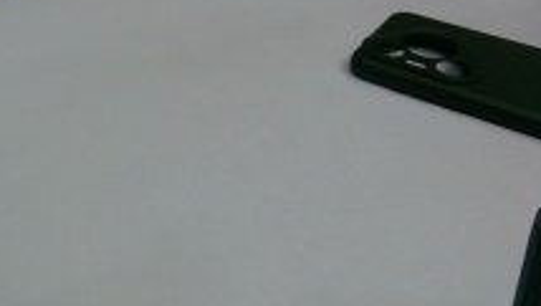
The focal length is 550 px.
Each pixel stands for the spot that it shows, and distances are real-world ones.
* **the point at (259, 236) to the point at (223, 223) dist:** 1.5 centimeters
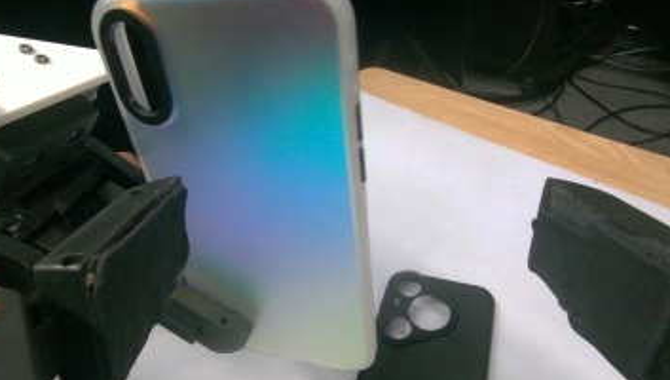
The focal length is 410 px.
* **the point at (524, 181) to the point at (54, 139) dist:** 38.0 centimeters
